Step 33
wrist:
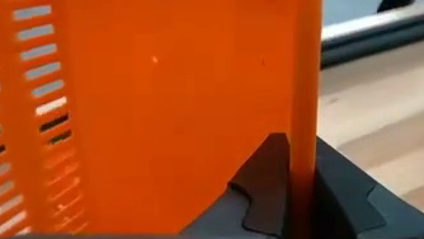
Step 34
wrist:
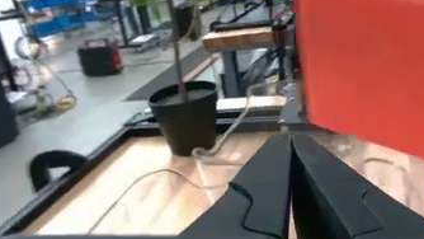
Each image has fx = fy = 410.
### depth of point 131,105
4.262 metres

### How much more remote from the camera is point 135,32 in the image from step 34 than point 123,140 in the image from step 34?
5.335 metres

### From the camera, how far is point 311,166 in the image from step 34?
0.083 metres

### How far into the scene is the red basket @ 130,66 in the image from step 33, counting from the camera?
0.174 metres

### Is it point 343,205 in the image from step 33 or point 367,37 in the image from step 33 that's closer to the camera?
Point 343,205 in the image from step 33

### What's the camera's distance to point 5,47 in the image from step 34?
4.924 metres

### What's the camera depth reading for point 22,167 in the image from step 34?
3.366 metres

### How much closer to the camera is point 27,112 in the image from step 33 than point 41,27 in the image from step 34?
5.124 metres

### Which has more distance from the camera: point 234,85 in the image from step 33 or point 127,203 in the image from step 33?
Point 127,203 in the image from step 33

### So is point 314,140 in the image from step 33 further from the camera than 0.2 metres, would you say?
No

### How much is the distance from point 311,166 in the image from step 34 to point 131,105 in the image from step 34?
4.262 metres

